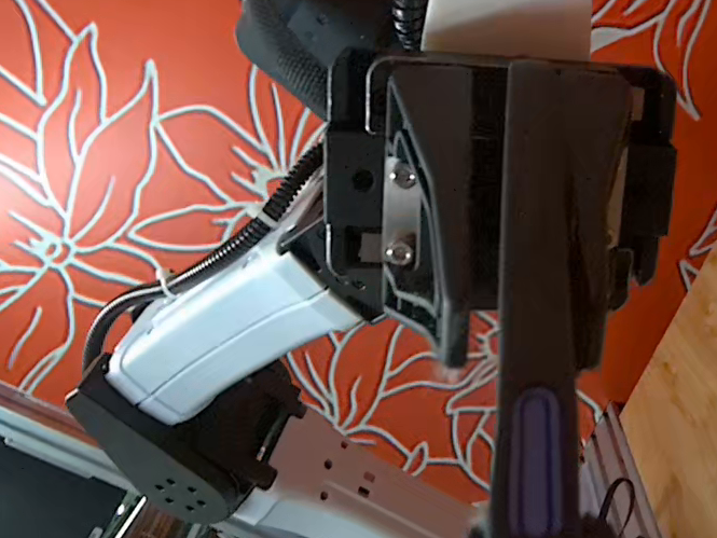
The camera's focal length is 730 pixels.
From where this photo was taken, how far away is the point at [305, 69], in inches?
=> Roughly 11 in
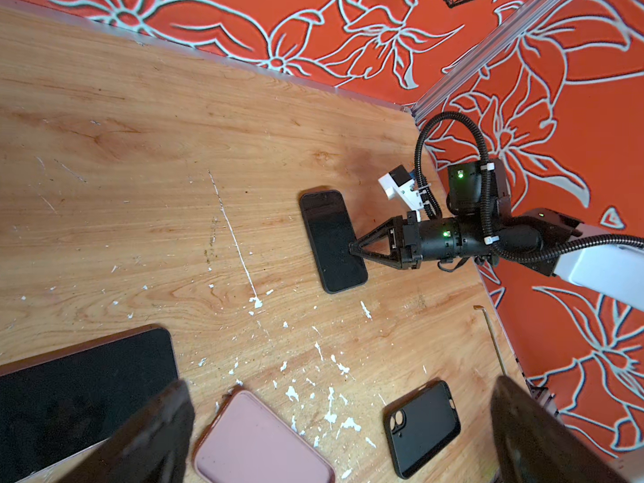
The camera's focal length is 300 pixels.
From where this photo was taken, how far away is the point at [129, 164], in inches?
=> Roughly 14 in
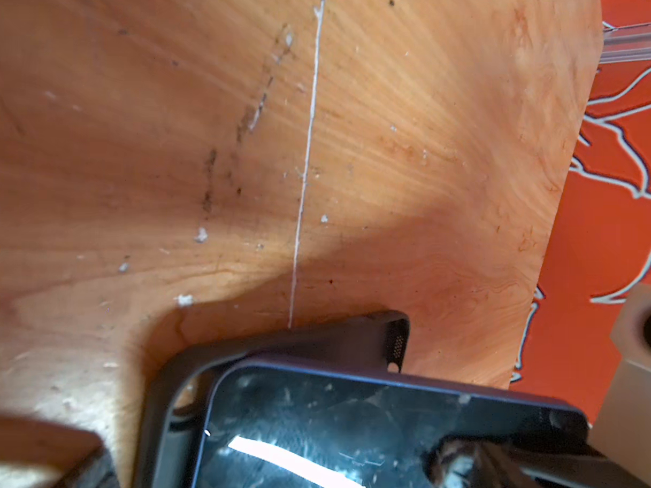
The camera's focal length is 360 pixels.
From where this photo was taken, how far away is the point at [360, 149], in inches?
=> Roughly 6 in
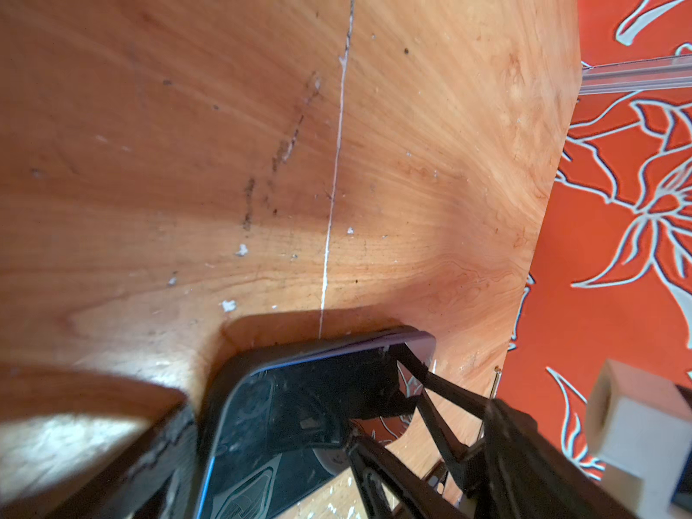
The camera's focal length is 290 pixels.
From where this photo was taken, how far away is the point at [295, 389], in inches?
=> Roughly 5 in
